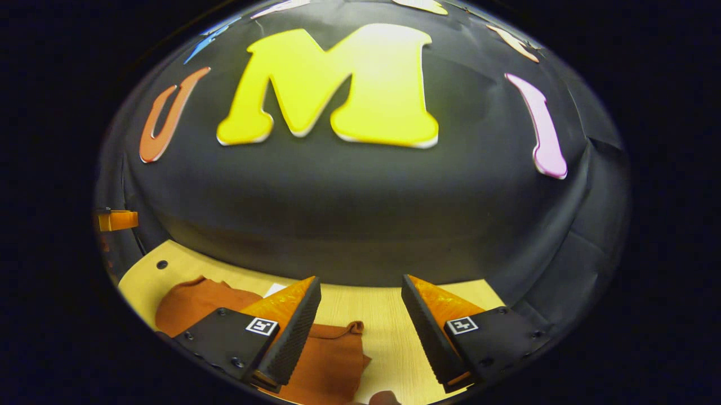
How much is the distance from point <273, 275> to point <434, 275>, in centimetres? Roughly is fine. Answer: around 39cm
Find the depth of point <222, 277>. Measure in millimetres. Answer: around 336mm
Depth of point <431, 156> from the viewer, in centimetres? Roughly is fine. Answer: around 23cm
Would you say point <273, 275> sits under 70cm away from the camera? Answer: yes
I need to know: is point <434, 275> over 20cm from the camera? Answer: yes
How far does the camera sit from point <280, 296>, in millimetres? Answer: around 101mm
